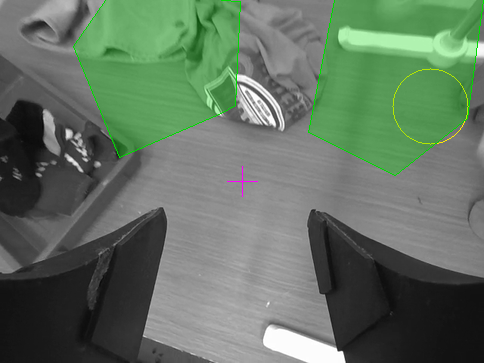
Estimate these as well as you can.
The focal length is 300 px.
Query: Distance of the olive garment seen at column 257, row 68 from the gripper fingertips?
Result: 38.8 centimeters
